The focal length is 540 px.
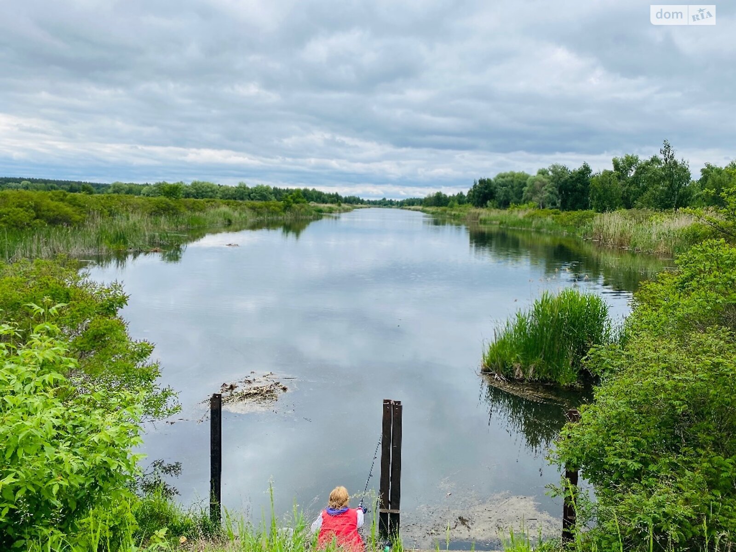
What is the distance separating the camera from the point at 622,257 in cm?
3034

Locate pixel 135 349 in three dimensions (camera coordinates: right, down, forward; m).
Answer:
(-3.26, 1.03, 7.58)

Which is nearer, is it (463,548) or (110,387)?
(463,548)

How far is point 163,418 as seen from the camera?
28.8 ft

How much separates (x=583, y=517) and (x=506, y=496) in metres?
2.64

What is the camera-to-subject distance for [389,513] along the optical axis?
233 inches

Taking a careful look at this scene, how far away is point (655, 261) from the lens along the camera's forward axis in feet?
91.6

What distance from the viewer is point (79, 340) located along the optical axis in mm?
6953

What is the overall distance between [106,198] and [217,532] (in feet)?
117

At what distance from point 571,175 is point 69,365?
2872 inches

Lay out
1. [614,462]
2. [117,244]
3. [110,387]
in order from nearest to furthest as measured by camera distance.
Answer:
[614,462] < [110,387] < [117,244]

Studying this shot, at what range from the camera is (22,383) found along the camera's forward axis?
3564mm

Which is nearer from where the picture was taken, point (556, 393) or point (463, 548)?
point (463, 548)

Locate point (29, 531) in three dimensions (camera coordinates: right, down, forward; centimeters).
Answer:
(-201, 152, 321)

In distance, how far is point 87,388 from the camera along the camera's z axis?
5539 mm

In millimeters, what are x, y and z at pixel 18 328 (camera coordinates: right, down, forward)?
(-4408, 659, 6828)

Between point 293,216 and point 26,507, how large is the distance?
7594cm

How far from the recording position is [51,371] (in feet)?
12.8

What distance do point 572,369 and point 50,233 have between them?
22356 millimetres

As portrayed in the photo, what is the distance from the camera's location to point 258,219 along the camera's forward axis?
6700 cm

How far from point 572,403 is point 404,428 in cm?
324

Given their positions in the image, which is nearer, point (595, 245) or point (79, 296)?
point (79, 296)

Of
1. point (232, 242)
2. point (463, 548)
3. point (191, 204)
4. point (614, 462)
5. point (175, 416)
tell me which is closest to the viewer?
point (614, 462)
